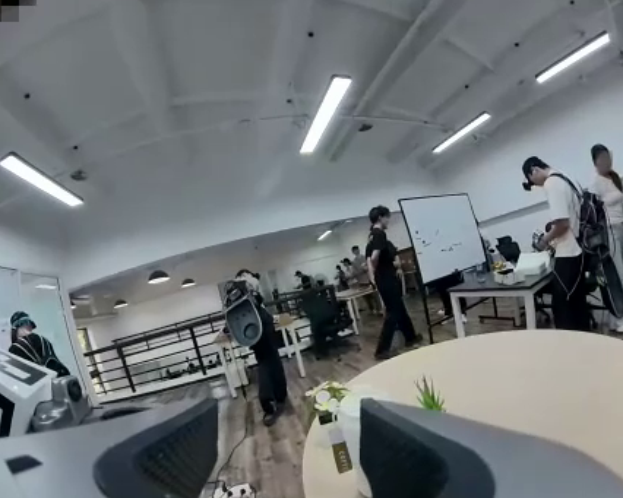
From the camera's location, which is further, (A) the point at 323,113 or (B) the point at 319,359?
(B) the point at 319,359

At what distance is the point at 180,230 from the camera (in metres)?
3.027

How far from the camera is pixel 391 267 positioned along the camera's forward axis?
2.689 m

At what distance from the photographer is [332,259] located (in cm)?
465.5

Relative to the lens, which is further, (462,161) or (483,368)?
(462,161)

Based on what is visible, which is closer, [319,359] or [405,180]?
[319,359]

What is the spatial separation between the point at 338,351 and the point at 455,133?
387.6cm

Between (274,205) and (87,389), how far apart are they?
14.052 ft

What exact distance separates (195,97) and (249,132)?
2.943ft

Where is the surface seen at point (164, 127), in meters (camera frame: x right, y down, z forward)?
(-1.764, -1.609, 2.323)

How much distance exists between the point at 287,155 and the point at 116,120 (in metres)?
2.568

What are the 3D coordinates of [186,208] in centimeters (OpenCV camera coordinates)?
(-190.2, -69.4, 312.0)

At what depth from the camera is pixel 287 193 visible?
369.9 centimetres

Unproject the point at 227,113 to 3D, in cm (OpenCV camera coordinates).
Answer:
(-100.6, -177.0, 255.2)

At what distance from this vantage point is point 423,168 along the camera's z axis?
491.3 cm

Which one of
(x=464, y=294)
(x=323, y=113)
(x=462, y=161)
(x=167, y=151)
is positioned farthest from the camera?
(x=462, y=161)

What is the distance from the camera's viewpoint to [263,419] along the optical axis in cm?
155.3

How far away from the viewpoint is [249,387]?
7.362 ft

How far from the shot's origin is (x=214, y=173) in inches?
132.44

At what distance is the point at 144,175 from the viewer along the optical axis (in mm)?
2869

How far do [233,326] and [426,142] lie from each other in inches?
186.36

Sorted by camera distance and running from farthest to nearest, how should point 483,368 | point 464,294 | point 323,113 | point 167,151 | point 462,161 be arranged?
point 462,161
point 167,151
point 323,113
point 464,294
point 483,368

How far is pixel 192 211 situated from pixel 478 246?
3.921 m
